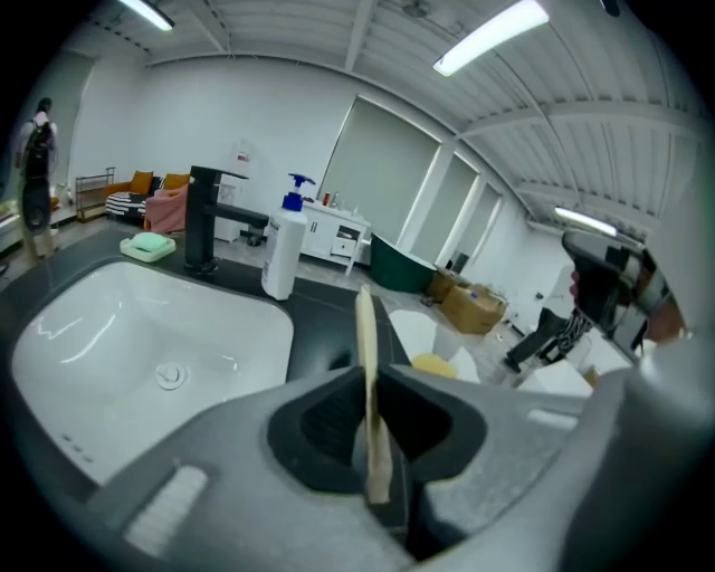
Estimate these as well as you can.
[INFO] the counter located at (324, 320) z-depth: 26 cm
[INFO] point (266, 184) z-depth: 190 cm
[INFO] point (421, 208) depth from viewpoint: 255 cm
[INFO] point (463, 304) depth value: 215 cm
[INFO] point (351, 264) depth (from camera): 221 cm
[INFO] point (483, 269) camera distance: 349 cm
